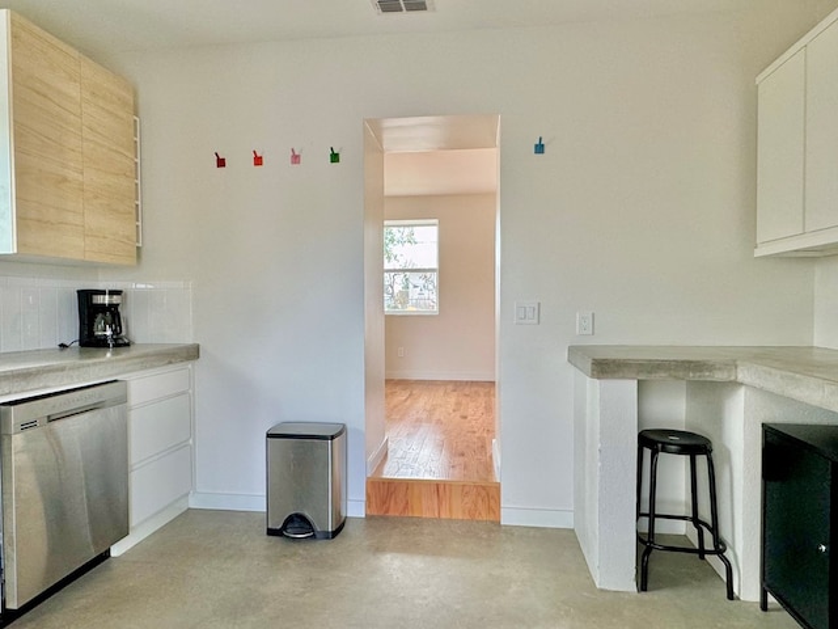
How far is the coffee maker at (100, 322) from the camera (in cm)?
266.7
